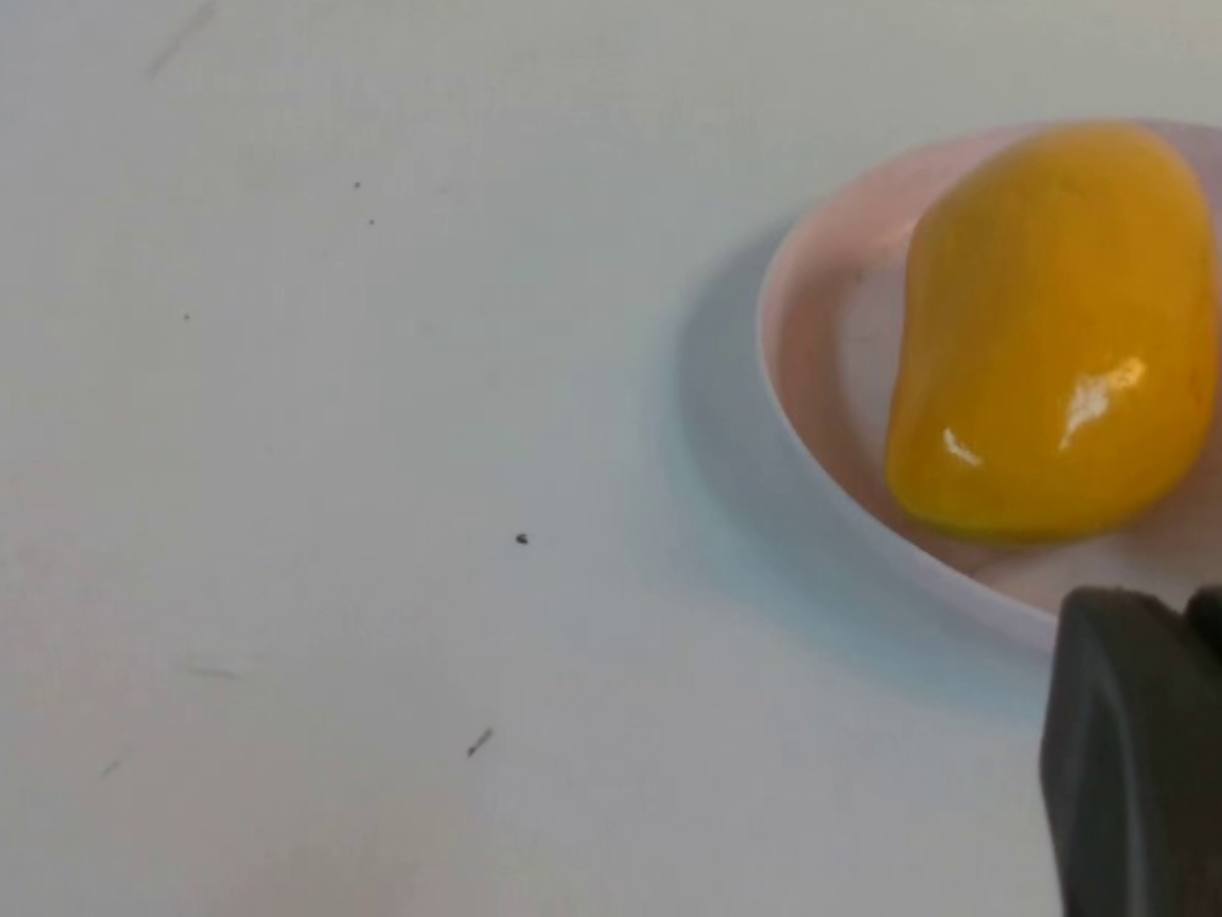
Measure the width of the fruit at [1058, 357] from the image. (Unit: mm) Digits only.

60

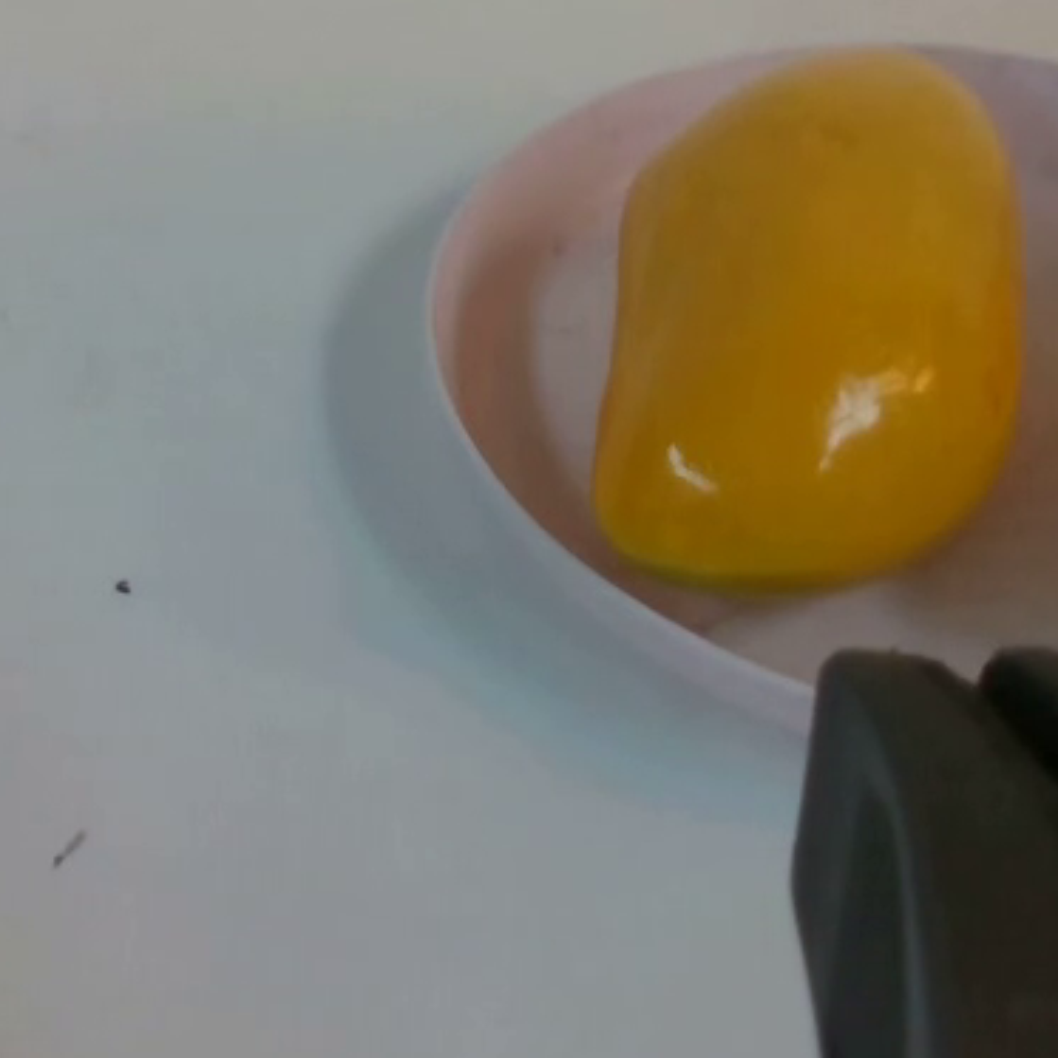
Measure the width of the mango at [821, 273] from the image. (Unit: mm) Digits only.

61

